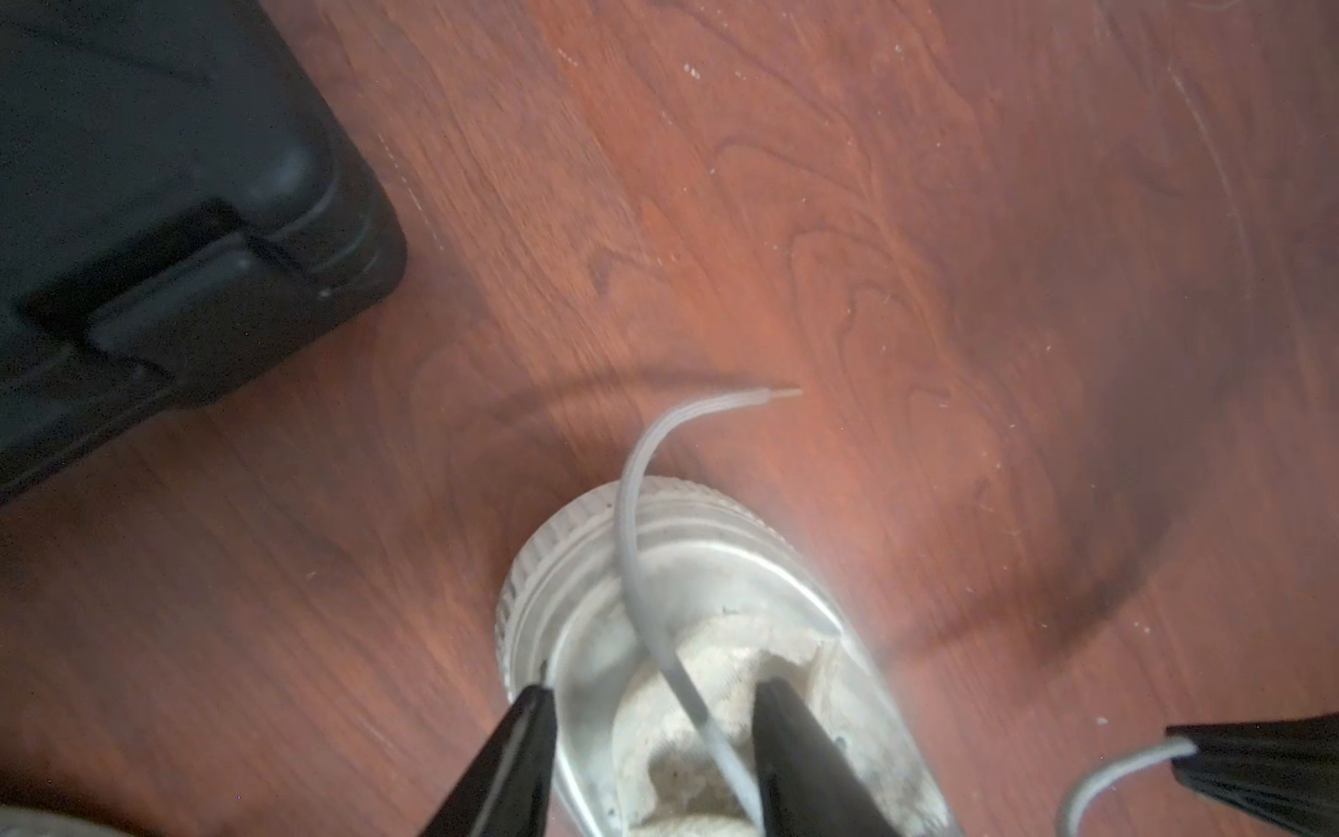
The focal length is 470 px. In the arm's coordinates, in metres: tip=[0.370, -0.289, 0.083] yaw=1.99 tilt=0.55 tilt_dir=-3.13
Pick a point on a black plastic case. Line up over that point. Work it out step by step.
Black plastic case: pixel (144, 217)
Where the gripper would land: (650, 676)
Offset right in the image ~ -0.088 m
Offset up in the image ~ 0.083 m
Image right, in the arm's axes = (cos(yaw), sin(yaw)) = (cos(1.99), sin(1.99)) = (-0.407, 0.913)
Image up, in the arm's axes = (-sin(yaw), cos(yaw)) = (-0.913, -0.407)
Move = offset right * image right + offset up * image up = -0.088 * (-0.407, 0.913) + 0.083 * (-0.913, -0.407) = (-0.040, -0.114) m
Target = tip + move = (0.370, -0.289) + (-0.040, -0.114) = (0.330, -0.403) m
Distance to move = sqrt((-0.040)**2 + (-0.114)**2) = 0.121 m
Lined up to begin with (within 0.02 m)? 0.121 >= 0.02, so no
